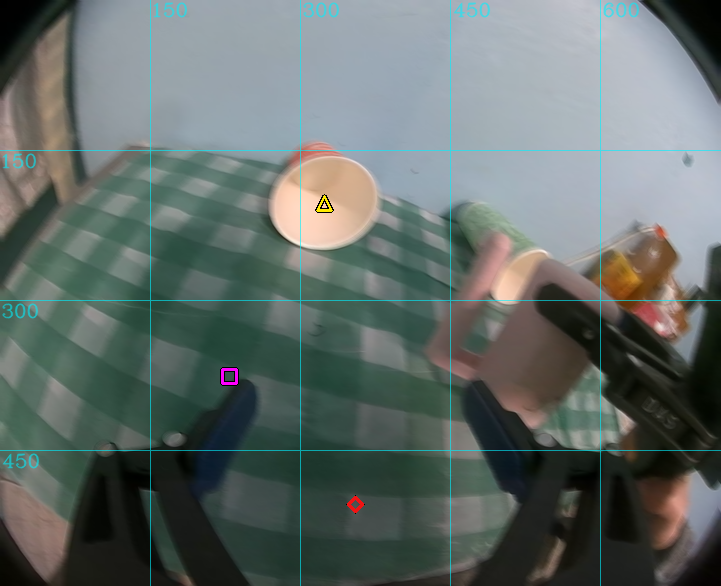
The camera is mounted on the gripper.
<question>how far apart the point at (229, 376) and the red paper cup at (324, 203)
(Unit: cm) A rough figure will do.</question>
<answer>18 centimeters</answer>
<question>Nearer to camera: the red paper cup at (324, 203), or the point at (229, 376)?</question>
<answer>the point at (229, 376)</answer>
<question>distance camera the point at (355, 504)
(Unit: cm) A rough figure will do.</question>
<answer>13 centimeters</answer>
